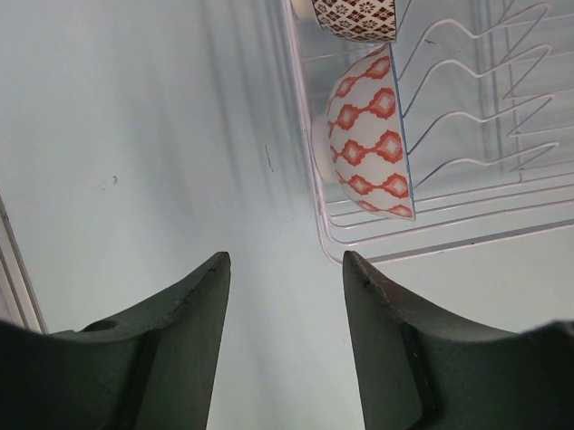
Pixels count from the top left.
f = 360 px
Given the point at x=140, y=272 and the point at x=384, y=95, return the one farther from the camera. That would be the point at x=140, y=272.
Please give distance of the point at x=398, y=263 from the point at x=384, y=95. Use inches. I get 7.6 inches.
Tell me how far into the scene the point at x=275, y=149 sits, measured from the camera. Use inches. 12.5 inches or so.
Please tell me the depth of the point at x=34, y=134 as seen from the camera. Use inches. The point at x=34, y=134 sits about 12.3 inches away.
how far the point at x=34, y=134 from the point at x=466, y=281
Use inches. roughly 16.7 inches
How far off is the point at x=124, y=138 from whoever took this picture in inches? Looks like 12.4 inches.
